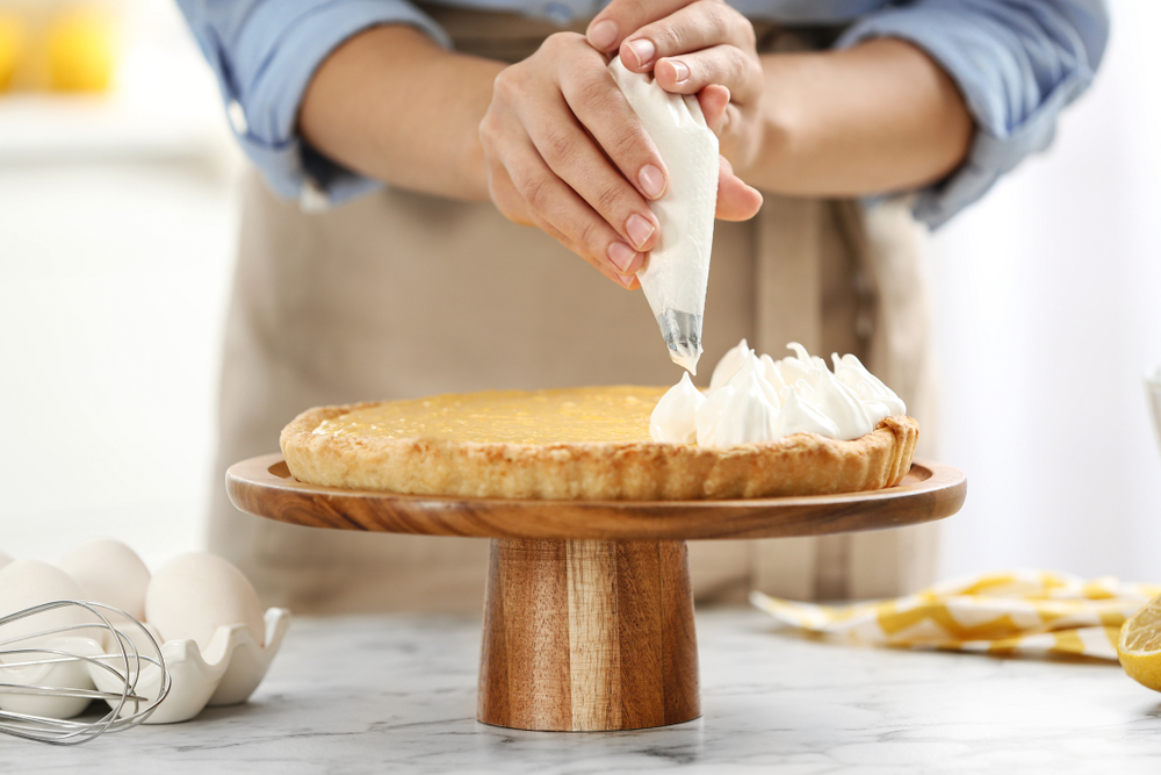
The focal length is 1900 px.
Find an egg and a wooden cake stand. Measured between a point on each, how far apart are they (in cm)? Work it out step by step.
Egg: pixel (201, 600), depth ≈ 78.0 cm
Wooden cake stand: pixel (592, 582), depth ≈ 73.7 cm
Difference across the image ≈ 16.1 cm
Depth difference = 78.0 − 73.7 = 4.3 cm
Straight-line distance = √(difference across the image² + depth difference²) = √(16.1² + 4.3²) = 16.7 cm
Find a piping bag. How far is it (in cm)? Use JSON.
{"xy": [678, 210], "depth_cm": 76.6}
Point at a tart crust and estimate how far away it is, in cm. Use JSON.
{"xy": [596, 463], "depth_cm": 67.5}
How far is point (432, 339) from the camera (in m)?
1.129
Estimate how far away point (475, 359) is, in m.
1.128
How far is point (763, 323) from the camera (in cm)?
110.4
